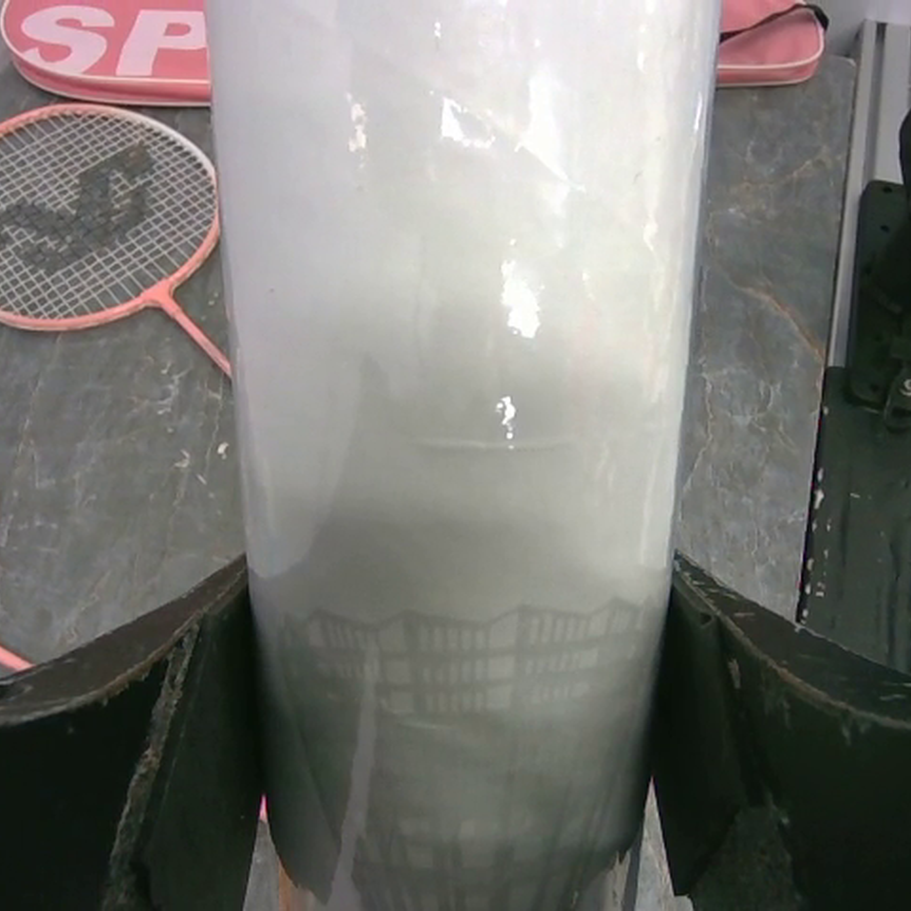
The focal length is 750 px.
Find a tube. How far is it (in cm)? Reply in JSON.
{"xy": [464, 179], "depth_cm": 7.6}
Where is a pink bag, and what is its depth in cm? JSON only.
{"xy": [771, 38], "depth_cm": 61.2}
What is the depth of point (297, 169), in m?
0.08
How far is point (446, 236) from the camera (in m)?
0.08
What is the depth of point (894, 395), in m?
0.46
